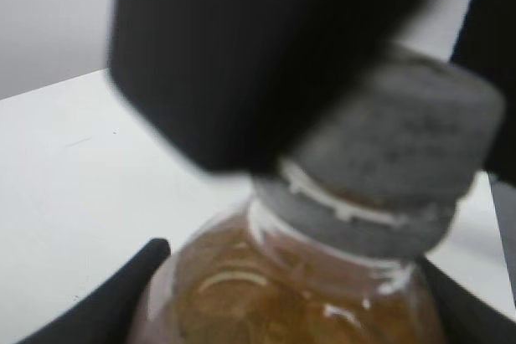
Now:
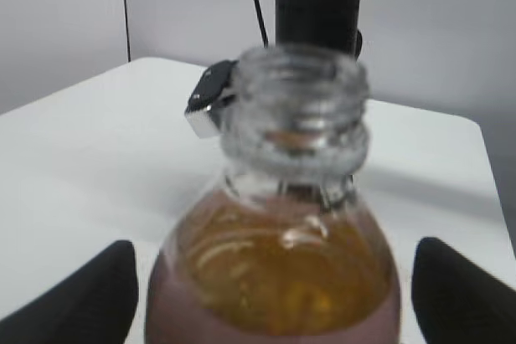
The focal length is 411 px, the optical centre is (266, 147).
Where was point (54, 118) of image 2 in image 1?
[48, 109]
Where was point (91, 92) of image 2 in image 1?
[90, 86]
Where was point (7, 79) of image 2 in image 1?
[5, 66]
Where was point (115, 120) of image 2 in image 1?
[110, 116]
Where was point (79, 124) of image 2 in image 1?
[73, 117]
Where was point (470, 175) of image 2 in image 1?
[470, 204]
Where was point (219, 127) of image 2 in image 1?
moved
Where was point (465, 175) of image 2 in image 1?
[465, 204]
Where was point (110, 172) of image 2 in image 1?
[99, 170]
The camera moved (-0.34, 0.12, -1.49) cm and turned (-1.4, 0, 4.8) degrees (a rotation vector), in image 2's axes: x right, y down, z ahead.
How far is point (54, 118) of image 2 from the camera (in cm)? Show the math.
Same point in image 1: (48, 109)
Lens distortion: small
Corrected for the turn = (48, 109) rotated by (1.4, 0, -4.8) degrees = (45, 117)
Shift in x = 45 - 54 = -9 px, too small to triangulate
Depth by eye ≈ 52.3 cm
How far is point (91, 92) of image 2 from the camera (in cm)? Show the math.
Same point in image 1: (90, 86)
Lens distortion: small
Corrected for the turn = (90, 86) rotated by (1.4, 0, -4.8) degrees = (84, 91)
Shift in x = 84 - 91 = -7 px, too small to triangulate
Depth by eye ≈ 60.6 cm
